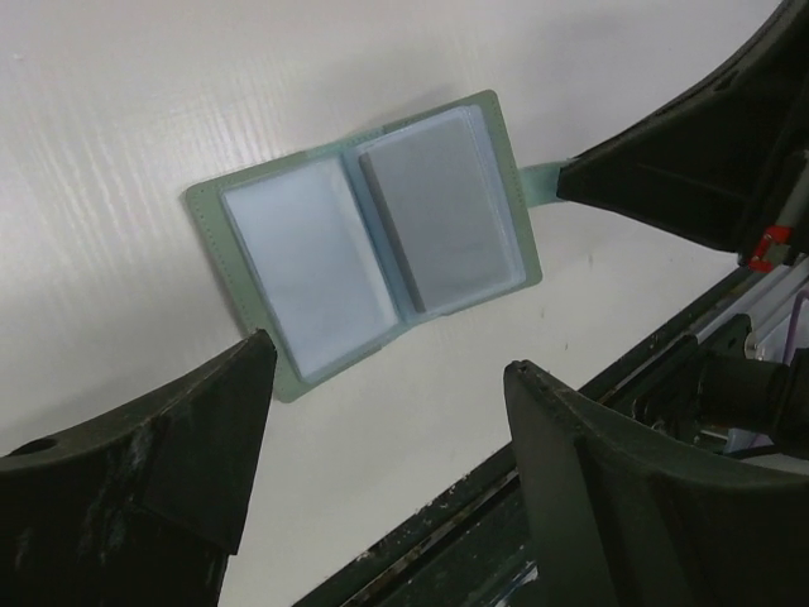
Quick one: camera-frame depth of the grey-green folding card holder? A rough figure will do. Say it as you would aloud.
twenty-five centimetres

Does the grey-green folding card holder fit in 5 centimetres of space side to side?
no

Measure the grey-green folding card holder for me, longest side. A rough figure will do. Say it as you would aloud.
fourteen centimetres

